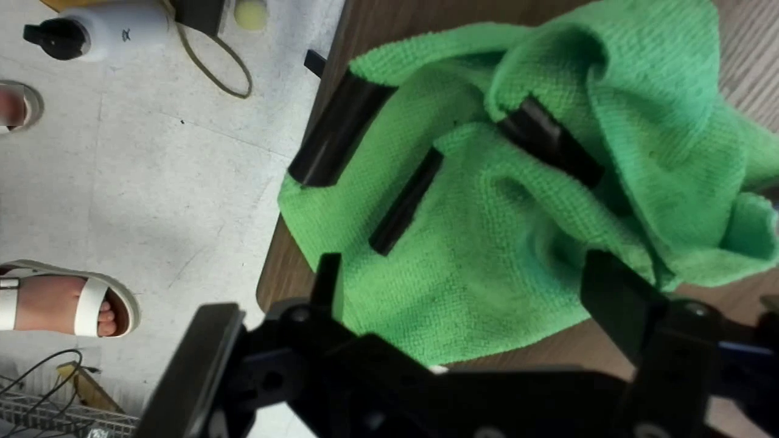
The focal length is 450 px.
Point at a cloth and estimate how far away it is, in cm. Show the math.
Location: (481, 225)
Edges: (298, 244), (735, 108)
Span in the image = sqrt((735 - 298)^2 + (244 - 108)^2) = 458 px
Physical span ≈ 16.7 cm
Depth = focal length * physical span / span in the image = 450 * 16.7 / 458 = 16.4 cm
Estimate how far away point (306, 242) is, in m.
0.20
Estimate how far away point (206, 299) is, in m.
1.12
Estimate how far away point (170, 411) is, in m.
0.08
